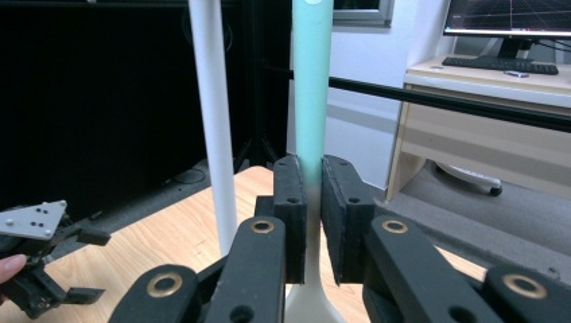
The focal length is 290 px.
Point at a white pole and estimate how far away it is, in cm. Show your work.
Location: (214, 109)
Edge pixels: (204, 128), (229, 125)
Apparent span = sqrt((229 - 204)^2 + (128 - 125)^2) = 25 px
Physical span: about 1.8 cm
Depth = focal length * physical span / apparent span = 290 * 1.8 / 25 = 20.9 cm
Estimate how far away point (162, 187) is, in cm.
173.9
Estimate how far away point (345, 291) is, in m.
0.45
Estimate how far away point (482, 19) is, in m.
1.35
